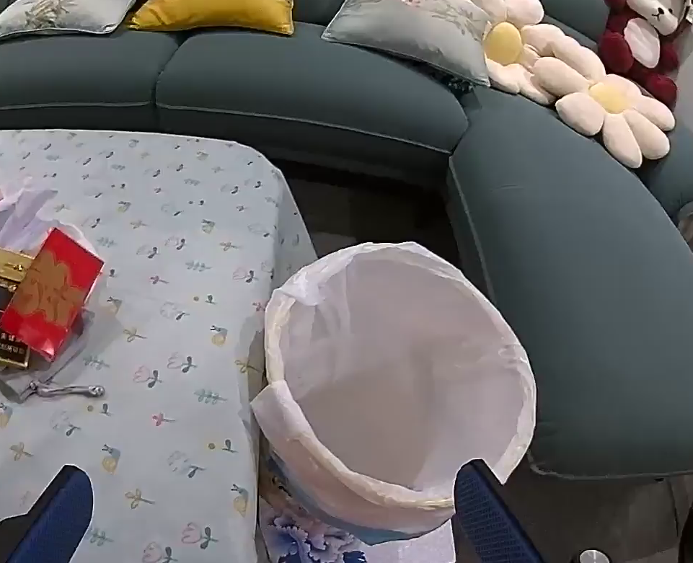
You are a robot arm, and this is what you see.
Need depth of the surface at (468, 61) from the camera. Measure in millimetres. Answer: Around 1027 mm.
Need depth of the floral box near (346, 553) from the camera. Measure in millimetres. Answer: Around 472 mm.
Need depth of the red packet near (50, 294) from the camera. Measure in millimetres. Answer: Around 284 mm.
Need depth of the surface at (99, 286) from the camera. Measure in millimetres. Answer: Around 357 mm.
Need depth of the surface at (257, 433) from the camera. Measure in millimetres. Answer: Around 314 mm.
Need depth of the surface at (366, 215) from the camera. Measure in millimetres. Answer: Around 1265 mm.
